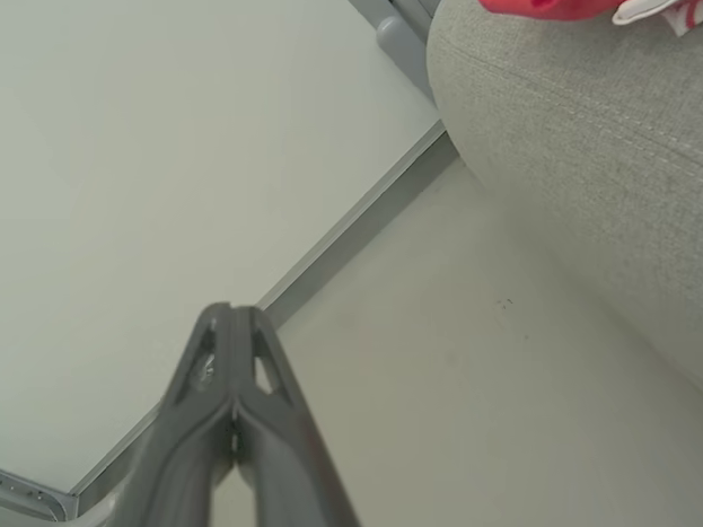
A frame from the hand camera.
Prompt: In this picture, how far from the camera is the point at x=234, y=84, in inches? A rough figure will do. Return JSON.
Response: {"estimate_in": 26}

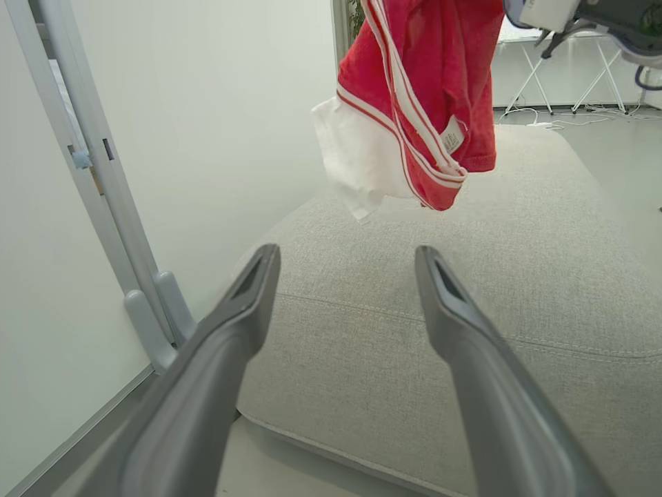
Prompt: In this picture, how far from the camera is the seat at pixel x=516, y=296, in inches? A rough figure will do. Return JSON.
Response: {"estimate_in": 12}

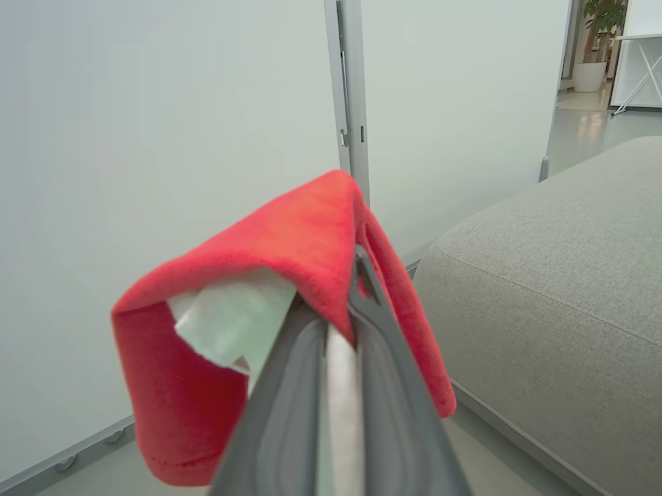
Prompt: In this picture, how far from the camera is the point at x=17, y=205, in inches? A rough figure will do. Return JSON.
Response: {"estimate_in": 16}

